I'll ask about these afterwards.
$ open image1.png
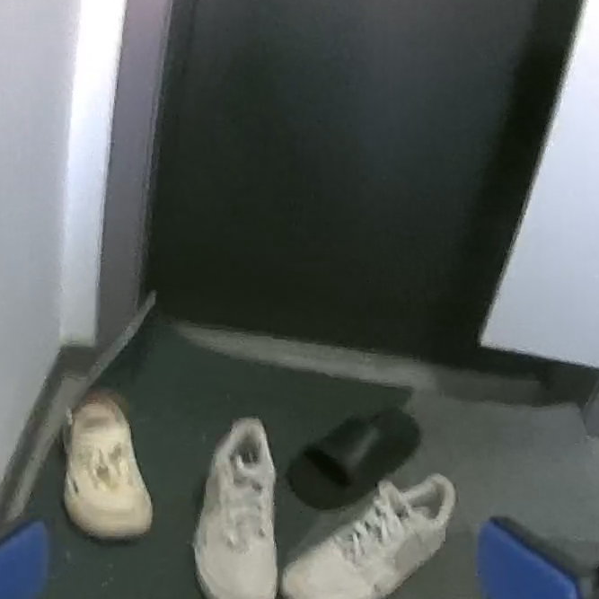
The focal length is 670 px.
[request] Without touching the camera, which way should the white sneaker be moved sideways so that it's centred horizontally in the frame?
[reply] right
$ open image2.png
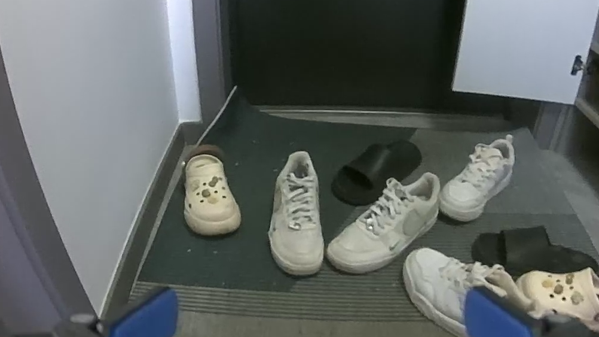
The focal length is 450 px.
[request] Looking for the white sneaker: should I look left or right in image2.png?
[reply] right
